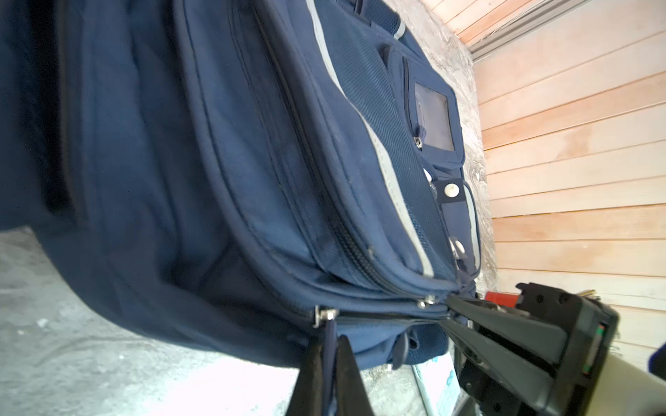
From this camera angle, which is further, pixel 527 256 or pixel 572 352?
pixel 527 256

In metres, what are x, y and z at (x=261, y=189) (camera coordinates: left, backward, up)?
(0.028, -0.091, 0.006)

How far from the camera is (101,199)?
0.095 meters

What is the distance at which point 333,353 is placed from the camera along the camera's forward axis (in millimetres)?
80

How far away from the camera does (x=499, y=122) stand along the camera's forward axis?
686 millimetres

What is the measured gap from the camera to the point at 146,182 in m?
0.103

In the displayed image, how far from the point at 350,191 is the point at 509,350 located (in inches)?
6.60

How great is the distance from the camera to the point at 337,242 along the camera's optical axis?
9.3 centimetres

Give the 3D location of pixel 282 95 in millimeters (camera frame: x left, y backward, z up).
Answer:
(22, -101, 45)

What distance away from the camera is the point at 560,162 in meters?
0.603

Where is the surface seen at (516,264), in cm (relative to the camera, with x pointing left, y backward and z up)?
(-51.4, -67.6, -14.9)

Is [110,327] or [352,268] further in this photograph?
[110,327]

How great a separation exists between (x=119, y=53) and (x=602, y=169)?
0.835 metres

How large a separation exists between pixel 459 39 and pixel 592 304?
2.370ft

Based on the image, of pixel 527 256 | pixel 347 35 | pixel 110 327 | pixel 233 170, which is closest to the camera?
pixel 233 170

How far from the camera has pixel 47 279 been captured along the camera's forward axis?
0.398ft

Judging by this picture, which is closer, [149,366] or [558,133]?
[149,366]

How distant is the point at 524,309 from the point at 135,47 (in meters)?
0.285

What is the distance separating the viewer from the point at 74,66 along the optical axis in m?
0.093

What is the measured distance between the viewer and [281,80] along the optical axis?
0.331 feet

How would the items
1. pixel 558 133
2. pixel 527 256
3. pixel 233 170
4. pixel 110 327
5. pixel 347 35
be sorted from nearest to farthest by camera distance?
1. pixel 233 170
2. pixel 110 327
3. pixel 347 35
4. pixel 558 133
5. pixel 527 256

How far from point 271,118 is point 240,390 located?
0.192 meters

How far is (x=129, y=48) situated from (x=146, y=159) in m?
0.047
